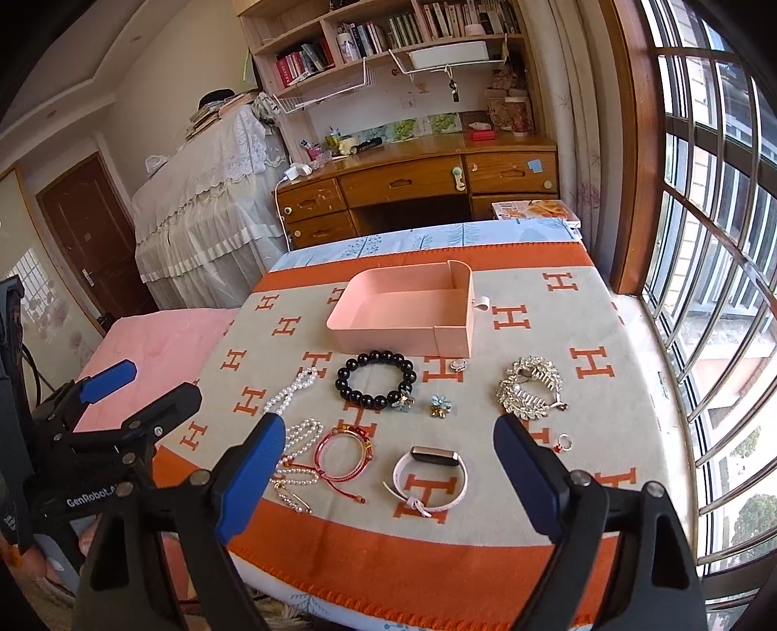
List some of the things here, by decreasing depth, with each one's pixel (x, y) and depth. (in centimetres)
1. wooden desk: [334, 203], 115.3 cm
2. pink plastic box: [424, 309], 41.2 cm
3. silver ring: [457, 365], 32.6 cm
4. black bead bracelet: [363, 401], 31.8 cm
5. white pearl necklace: [300, 438], 31.3 cm
6. red bracelet: [356, 432], 29.5 cm

